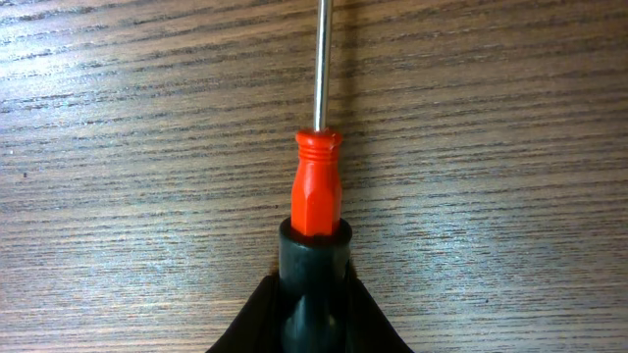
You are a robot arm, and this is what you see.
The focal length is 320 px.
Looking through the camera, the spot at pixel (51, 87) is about 3.0 inches away.
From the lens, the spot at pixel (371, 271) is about 3.7 inches away.
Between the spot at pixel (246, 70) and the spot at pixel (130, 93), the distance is 1.2 inches.
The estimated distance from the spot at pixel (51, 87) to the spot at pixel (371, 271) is 3.8 inches.
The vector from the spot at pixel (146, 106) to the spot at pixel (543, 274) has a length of 4.7 inches.
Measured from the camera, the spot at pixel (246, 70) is 2.9 inches away.
